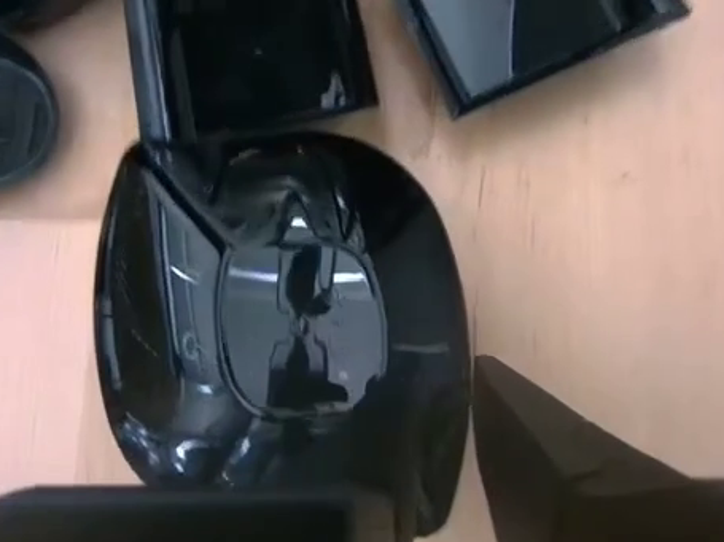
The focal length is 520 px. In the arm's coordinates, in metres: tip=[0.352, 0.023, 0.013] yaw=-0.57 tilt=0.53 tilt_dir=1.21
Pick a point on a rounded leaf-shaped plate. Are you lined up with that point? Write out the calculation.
Rounded leaf-shaped plate: pixel (279, 320)
Where the gripper would land: (450, 377)
Offset right in the image ~ -0.034 m
Offset up in the image ~ 0.012 m
Image right, in the arm's axes = (cos(yaw), sin(yaw)) = (cos(-0.57), sin(-0.57)) = (0.842, -0.540)
Image up, in the arm's axes = (-sin(yaw), cos(yaw)) = (0.540, 0.842)
Move = offset right * image right + offset up * image up = -0.034 * (0.842, -0.540) + 0.012 * (0.540, 0.842) = (-0.022, 0.028) m
Goal = tip + move = (0.352, 0.023) + (-0.022, 0.028) = (0.330, 0.051) m
Distance to move = sqrt((-0.022)**2 + 0.028**2) = 0.036 m
Lined up (within 0.02 m)? 0.036 >= 0.02, so no
